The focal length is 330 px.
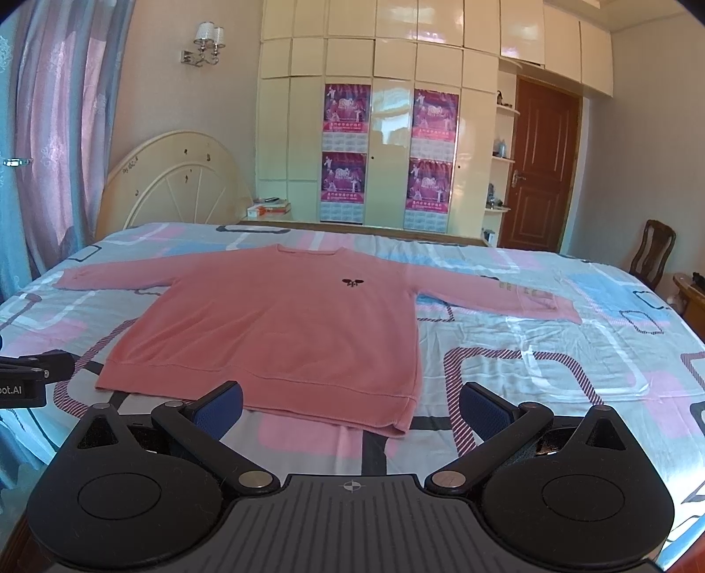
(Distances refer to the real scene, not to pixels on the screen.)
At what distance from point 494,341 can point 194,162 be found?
6.563 feet

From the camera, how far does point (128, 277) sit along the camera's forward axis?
2.261 ft

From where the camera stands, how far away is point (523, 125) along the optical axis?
2.83 metres

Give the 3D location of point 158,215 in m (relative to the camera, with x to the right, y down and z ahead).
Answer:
(-1.051, -0.490, 1.495)

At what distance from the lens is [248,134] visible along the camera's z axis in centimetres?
255.9

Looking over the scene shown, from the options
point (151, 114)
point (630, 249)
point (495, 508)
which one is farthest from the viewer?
point (630, 249)

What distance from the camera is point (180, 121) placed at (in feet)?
5.19

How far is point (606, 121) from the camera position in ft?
7.56

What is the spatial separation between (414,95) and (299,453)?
302.0 cm

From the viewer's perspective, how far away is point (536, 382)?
0.45 meters

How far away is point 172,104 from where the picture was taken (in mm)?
1457

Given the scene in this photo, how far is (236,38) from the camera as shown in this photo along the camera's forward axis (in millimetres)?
1847

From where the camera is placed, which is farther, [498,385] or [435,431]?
[498,385]

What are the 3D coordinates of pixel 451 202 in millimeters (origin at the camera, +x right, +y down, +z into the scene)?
(931, -991, 2904)

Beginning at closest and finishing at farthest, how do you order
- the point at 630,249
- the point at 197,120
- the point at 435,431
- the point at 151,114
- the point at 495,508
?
the point at 495,508 → the point at 435,431 → the point at 151,114 → the point at 197,120 → the point at 630,249

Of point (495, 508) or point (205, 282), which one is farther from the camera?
point (205, 282)

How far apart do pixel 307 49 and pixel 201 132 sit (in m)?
1.43

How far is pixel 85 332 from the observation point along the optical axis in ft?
1.59

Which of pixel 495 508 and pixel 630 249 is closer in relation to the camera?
pixel 495 508

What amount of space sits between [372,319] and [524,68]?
11.115 ft

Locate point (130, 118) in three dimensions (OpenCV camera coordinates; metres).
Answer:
(-1.122, -0.944, 1.159)

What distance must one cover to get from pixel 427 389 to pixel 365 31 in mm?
3120

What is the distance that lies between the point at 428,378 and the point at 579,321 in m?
0.43
